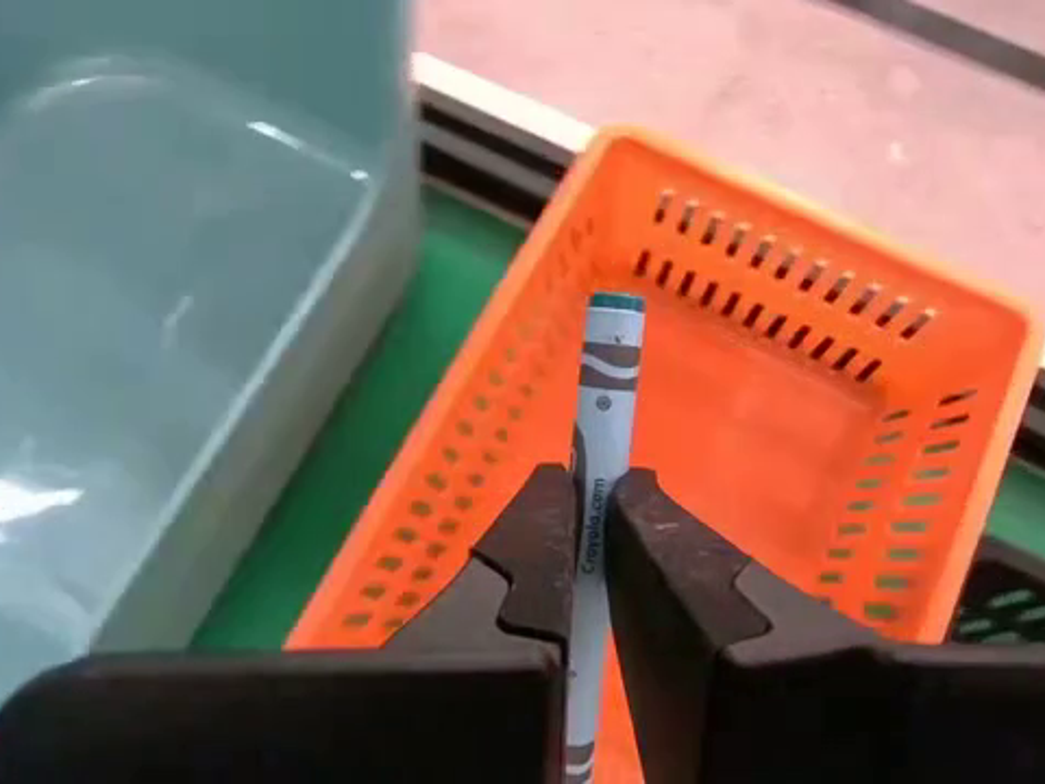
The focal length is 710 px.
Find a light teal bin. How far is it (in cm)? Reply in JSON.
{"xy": [109, 286], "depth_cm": 22.2}
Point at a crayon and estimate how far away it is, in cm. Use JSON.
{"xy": [606, 414], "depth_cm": 10.0}
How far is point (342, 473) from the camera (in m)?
0.205
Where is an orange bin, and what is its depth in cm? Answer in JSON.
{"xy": [826, 438], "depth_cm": 20.3}
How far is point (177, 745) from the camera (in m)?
0.034
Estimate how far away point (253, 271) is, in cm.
22.2
